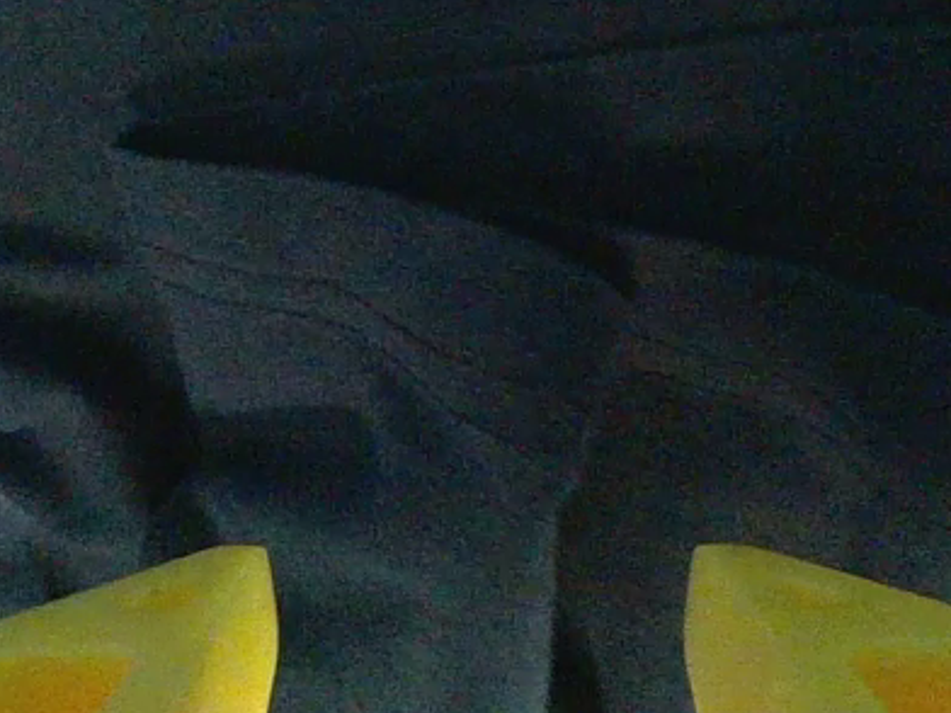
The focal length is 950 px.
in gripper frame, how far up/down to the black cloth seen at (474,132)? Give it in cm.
2.6 cm up.
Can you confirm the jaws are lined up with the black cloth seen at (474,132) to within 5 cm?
Yes
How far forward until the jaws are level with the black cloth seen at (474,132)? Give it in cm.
Approx. 6.0 cm.
